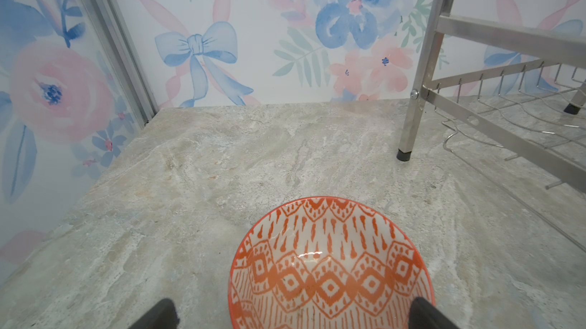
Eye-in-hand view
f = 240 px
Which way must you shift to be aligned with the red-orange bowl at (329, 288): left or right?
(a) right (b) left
a
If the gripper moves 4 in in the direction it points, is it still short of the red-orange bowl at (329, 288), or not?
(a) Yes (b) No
b
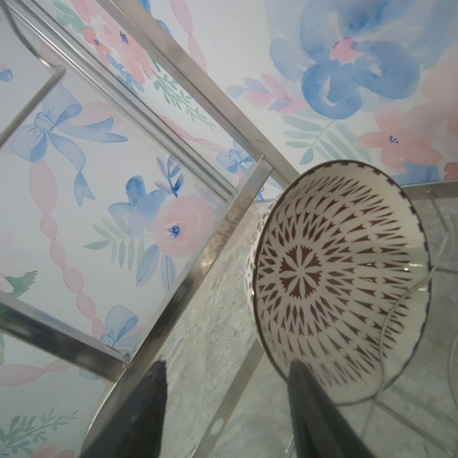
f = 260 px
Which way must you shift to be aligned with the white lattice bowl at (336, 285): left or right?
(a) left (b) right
b
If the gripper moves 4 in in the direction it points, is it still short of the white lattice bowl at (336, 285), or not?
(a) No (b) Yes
a
